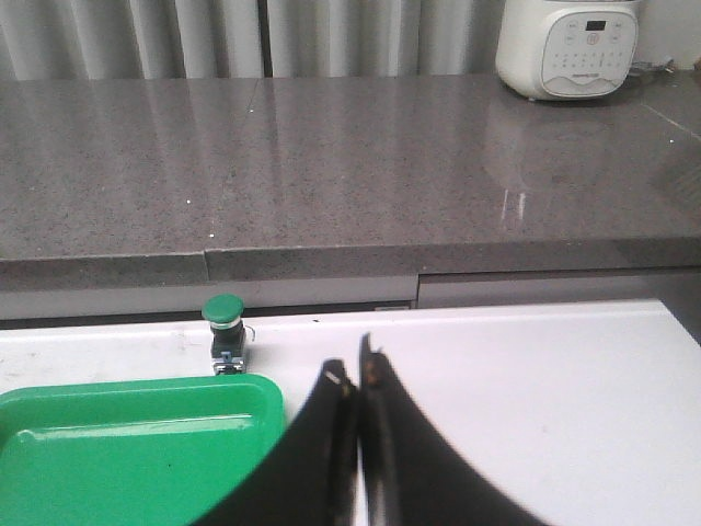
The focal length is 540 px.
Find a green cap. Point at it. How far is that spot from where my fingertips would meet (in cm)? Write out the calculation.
Where the fingertips would meet: at (361, 398), depth ≈ 11.7 cm
Green cap: at (225, 307), depth ≈ 50.9 cm
Ahead = object depth - fingertip depth = 50.9 - 11.7 = 39.2 cm
Right of the fingertips ≈ -11.8 cm
Down from the fingertips ≈ 2.2 cm
Distance = sqrt(ahead^2 + right^2 + down^2) = sqrt(39.2^2 + (-11.8)^2 + 2.2^2) = 41.0 cm
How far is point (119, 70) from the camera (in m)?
1.09
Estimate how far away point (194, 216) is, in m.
0.61
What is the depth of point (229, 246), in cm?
56.2
